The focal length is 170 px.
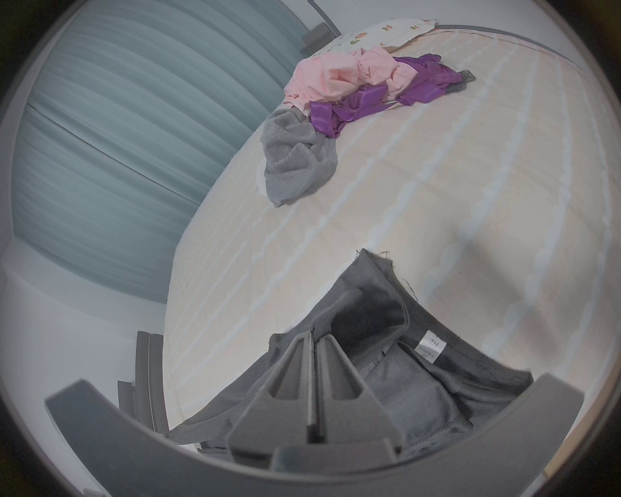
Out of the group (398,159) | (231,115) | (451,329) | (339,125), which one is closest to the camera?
(451,329)

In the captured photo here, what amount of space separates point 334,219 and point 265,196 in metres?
0.225

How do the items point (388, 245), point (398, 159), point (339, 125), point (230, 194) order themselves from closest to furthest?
point (388, 245) < point (398, 159) < point (339, 125) < point (230, 194)

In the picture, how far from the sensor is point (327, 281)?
0.197 meters

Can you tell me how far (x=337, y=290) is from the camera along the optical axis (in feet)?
0.559

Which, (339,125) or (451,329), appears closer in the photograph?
(451,329)

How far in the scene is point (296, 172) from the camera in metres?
0.264

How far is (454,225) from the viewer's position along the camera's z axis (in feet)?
0.424

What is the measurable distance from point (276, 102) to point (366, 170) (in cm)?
136.1

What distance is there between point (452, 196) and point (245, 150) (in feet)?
2.974

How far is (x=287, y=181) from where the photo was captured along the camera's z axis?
11.01 inches

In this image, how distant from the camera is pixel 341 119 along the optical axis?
0.294m

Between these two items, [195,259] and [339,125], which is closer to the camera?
[339,125]

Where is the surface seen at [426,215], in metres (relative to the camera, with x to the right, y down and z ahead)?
(0.121, -0.035, 0.150)

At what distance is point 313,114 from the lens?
0.856ft

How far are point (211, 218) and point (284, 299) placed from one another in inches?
24.27

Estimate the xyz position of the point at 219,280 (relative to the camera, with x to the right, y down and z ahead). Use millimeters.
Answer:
(-226, 79, 387)

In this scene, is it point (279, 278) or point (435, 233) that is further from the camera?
point (279, 278)

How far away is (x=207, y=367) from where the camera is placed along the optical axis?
0.982 feet

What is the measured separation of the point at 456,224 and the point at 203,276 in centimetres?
59.9

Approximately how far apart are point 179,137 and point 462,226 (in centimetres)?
160.0

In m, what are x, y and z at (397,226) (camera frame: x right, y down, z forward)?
(0.094, -0.024, 0.167)

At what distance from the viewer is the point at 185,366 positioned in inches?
15.23
